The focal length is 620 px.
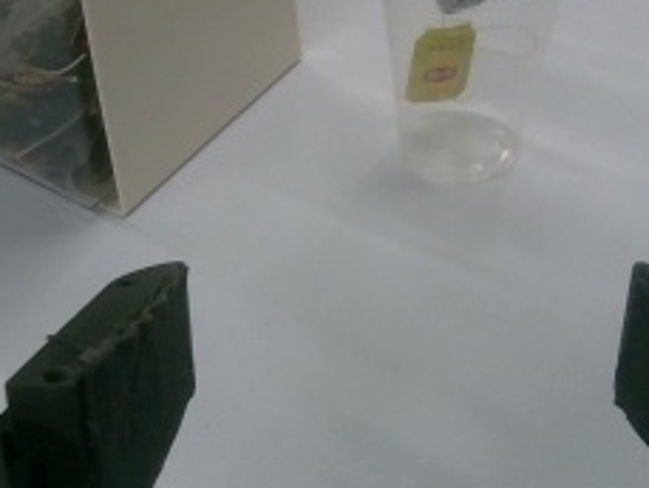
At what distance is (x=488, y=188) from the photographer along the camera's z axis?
23.6 centimetres

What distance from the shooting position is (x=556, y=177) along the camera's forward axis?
9.34 inches

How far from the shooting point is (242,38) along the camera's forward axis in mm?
262

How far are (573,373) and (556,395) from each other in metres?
0.010

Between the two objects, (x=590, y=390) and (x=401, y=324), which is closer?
(x=590, y=390)

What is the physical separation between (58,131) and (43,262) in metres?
0.049

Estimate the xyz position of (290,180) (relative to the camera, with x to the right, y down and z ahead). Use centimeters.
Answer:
(-1.3, -2.5, 24.8)

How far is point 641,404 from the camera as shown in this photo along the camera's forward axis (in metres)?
0.089

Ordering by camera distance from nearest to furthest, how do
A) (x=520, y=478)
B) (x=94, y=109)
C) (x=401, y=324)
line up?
1. (x=520, y=478)
2. (x=401, y=324)
3. (x=94, y=109)

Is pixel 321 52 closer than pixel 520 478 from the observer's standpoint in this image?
No

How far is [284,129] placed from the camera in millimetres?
271

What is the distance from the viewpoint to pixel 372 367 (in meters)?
0.189

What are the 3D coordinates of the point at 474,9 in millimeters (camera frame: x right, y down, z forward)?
(45, -70, 184)

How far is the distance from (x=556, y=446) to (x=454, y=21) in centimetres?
12.9

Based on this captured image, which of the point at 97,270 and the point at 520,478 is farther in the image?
the point at 97,270

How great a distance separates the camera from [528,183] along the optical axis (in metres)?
0.237

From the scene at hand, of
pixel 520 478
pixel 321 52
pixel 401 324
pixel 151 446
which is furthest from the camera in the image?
pixel 321 52

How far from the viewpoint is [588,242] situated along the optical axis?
214 mm

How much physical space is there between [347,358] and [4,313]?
12.0 cm

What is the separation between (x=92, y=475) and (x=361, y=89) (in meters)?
0.244

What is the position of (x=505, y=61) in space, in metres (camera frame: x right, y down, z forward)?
(0.059, -0.059, 0.199)

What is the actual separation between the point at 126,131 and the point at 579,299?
16.8 centimetres

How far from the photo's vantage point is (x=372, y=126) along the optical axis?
268mm
